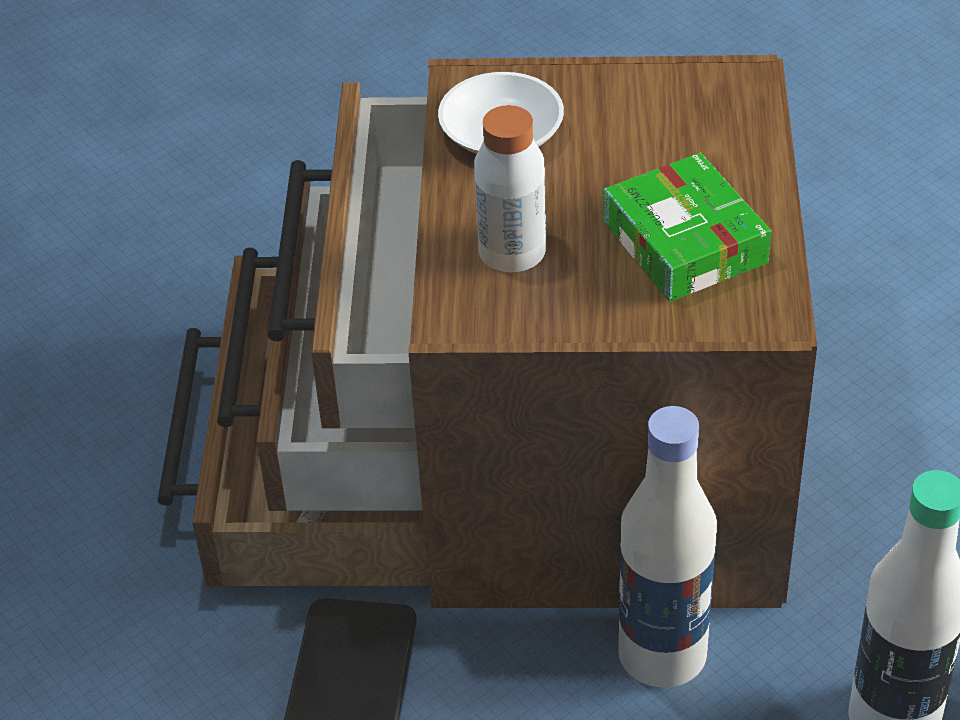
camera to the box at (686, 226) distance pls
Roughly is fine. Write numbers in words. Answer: One hundred twenty-six centimetres.
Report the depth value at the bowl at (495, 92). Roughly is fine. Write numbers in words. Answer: One hundred thirty-eight centimetres.
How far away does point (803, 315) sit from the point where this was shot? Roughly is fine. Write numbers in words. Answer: One hundred twenty-four centimetres.
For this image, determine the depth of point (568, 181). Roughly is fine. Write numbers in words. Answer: One hundred thirty-three centimetres.
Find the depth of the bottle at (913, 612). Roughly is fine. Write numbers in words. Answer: One hundred twenty-two centimetres.
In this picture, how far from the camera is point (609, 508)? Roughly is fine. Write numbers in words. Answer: One hundred thirty-three centimetres.
